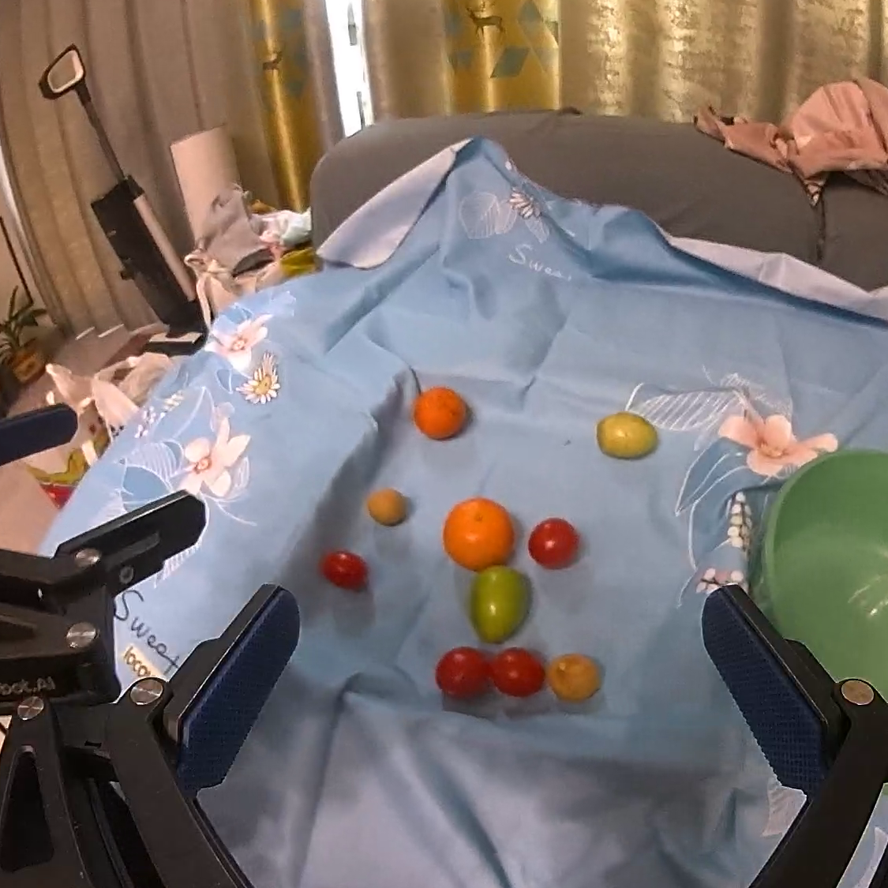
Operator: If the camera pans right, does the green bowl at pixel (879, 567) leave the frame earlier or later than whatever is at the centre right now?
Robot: later
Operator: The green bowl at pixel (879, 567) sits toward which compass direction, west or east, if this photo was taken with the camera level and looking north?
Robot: east
